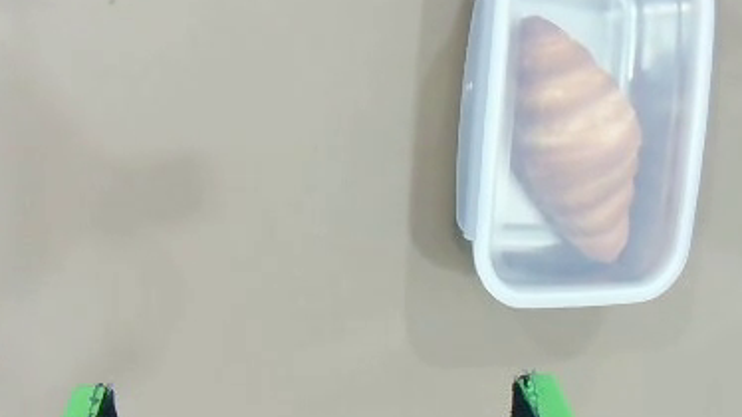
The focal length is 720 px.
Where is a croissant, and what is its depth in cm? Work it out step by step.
Location: (576, 138)
Endpoints: (574, 244), (579, 44)
Size in pixels = sqrt((579 - 574)**2 + (244 - 44)**2) = 200 px
Real size ~ 12.1 cm
Depth = focal length * real size / size in pixels = 720 * 12.1 / 200 = 43.6 cm
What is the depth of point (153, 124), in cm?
36.6
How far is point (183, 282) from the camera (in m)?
0.386
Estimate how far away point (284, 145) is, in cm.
38.3
